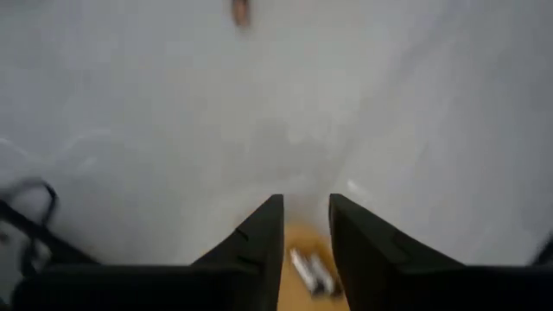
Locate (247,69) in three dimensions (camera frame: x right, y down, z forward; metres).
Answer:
(-0.028, -0.081, 0.255)

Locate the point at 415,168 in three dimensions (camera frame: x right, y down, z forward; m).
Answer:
(0.133, 0.010, 0.271)

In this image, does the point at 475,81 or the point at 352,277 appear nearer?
the point at 352,277

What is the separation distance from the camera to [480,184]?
0.275m

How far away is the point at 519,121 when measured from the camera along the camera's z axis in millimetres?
272

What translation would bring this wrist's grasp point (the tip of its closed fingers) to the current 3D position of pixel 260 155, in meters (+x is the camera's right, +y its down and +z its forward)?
(-0.027, -0.022, 0.153)

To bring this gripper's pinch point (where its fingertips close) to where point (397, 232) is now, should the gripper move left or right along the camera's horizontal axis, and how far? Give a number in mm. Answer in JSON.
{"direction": "right", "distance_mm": 21}

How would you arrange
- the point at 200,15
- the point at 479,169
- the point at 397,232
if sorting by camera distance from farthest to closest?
the point at 479,169 → the point at 200,15 → the point at 397,232

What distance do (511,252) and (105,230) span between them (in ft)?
1.324

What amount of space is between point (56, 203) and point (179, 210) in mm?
113

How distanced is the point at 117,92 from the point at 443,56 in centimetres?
30.5

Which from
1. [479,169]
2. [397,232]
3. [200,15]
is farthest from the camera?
[479,169]

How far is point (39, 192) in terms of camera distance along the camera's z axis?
0.256 meters

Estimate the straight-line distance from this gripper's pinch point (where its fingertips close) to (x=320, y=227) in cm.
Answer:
17.2

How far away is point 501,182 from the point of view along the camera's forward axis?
0.907 feet

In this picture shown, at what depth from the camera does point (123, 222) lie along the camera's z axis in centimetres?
26.2

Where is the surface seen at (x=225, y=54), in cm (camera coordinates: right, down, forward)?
(-4.8, -9.4, 25.3)

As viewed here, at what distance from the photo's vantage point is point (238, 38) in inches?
9.92

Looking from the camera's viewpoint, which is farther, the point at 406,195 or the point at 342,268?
the point at 406,195

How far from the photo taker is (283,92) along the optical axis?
0.848 feet

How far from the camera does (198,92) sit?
25.5cm

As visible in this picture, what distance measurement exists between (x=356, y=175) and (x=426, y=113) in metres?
0.090

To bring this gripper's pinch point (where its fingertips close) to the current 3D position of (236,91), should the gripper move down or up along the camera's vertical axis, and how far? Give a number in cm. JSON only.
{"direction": "up", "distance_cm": 8.0}

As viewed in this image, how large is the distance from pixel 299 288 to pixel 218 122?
0.164 metres

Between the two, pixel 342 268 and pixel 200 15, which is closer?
pixel 342 268

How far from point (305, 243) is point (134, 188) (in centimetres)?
16.9

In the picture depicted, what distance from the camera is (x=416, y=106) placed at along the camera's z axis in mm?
266
